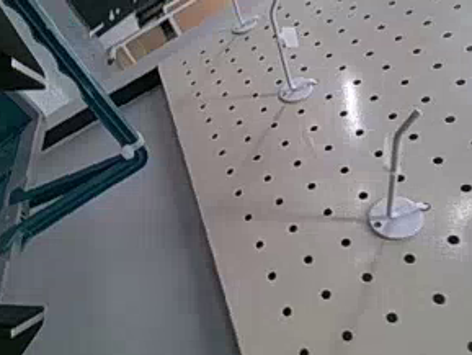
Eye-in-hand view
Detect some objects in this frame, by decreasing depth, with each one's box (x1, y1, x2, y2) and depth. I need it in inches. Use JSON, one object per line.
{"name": "white metal hook", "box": [232, 0, 258, 34], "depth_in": 18.6}
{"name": "white metal hook", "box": [269, 0, 317, 103], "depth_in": 14.1}
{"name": "white metal hook", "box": [367, 110, 431, 239], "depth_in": 9.5}

